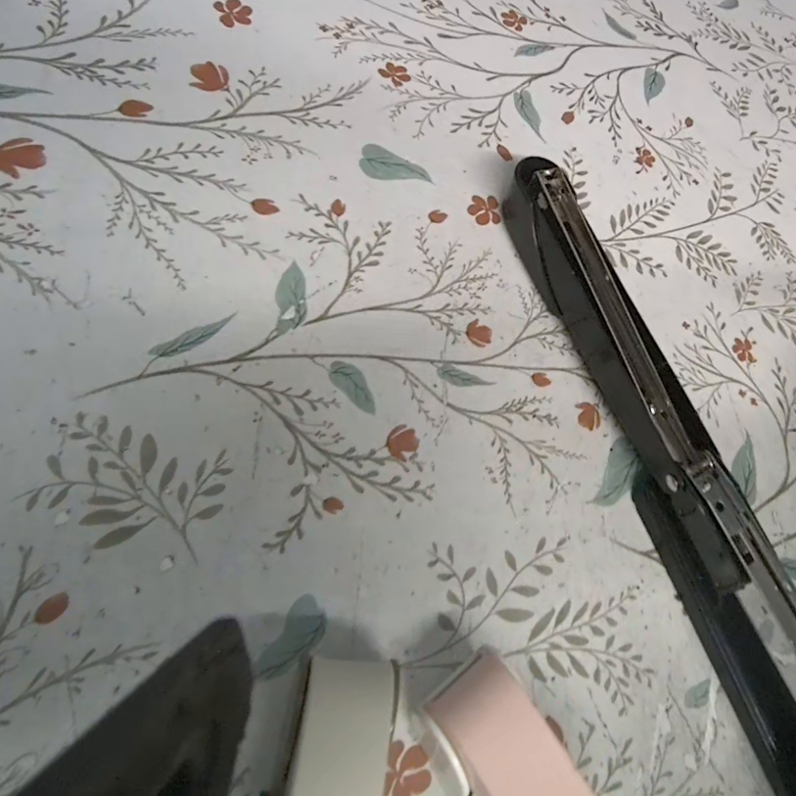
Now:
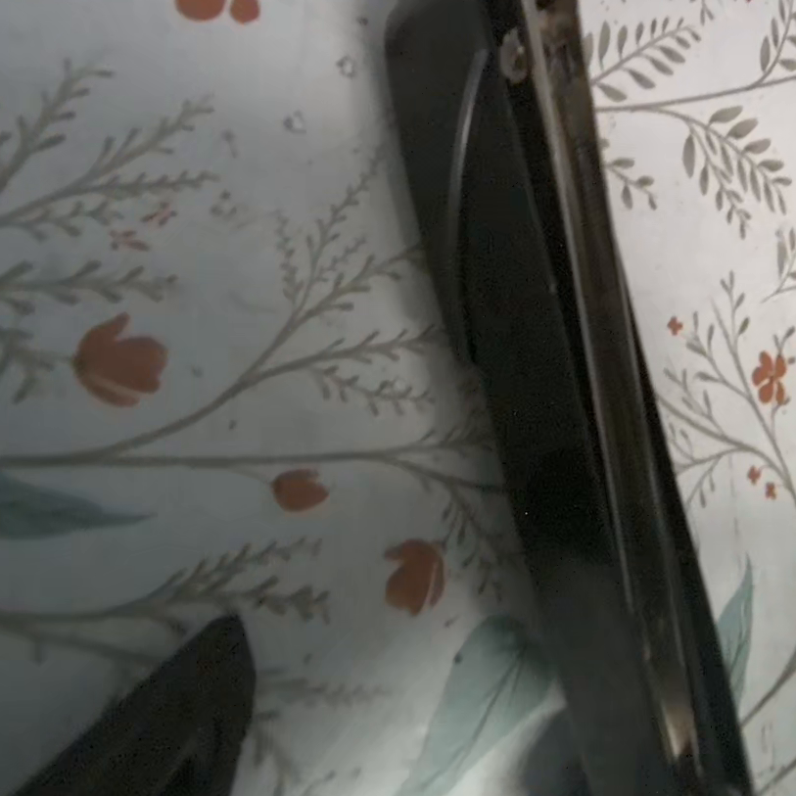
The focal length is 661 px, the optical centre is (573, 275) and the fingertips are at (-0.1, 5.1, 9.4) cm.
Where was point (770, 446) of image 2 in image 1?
[749, 381]
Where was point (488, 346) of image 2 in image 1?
[567, 313]
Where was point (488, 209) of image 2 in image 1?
[553, 264]
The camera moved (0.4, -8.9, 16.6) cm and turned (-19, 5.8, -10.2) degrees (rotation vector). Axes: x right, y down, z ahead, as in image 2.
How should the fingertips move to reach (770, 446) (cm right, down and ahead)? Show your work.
In image 1: (749, 381)
Lens distortion: small
With the camera's turn undone = (749, 381) rotated by (19, -5.8, 10.2) degrees = (677, 184)
Parallax in y = 184 − 446 = -262 px
Pixels from centre = 184 − 275 = -91 px
Depth = (focal length × move down − pixels from centre × move ahead) / parallax = (661 × (-8.9) − (-91) × 16.6) / (-262) = (-5882.9 − (-1510.6)) / (-262) = -4372.3 / (-262) = 16.7 cm
Right of the camera ≈ 5.0 cm
Down from the camera ≈ 4.0 cm
Offset = (right, down, depth) − fingertips = (5.0, 4.0, 16.7) − (-0.1, 5.1, 9.4) = (5.1, -1.1, 7.3) cm
Would closing now pinch that exact spot? no
